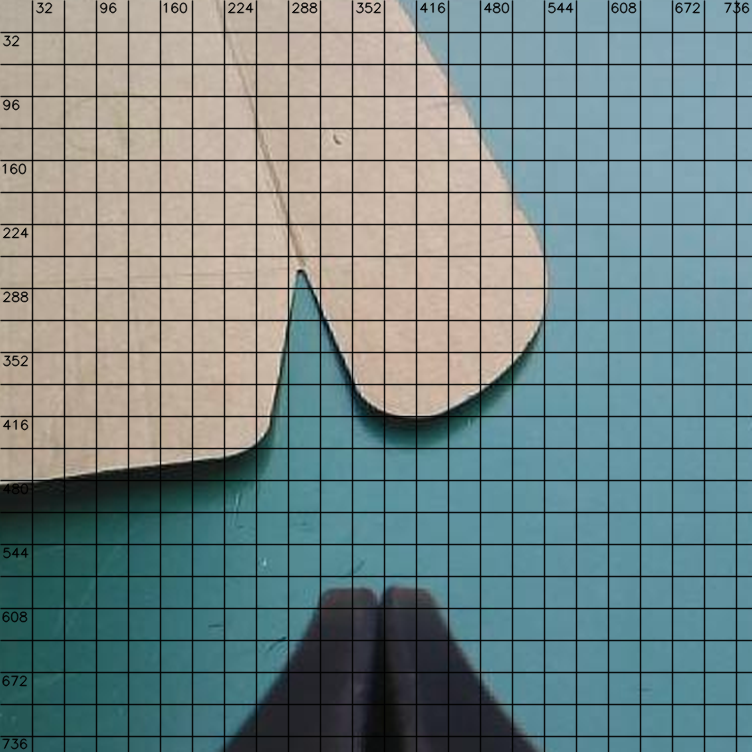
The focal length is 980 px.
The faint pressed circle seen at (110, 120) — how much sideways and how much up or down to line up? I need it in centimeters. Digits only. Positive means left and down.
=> (11.9, -3.4)
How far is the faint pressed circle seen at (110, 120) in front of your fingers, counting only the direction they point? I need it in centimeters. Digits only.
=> 36.5
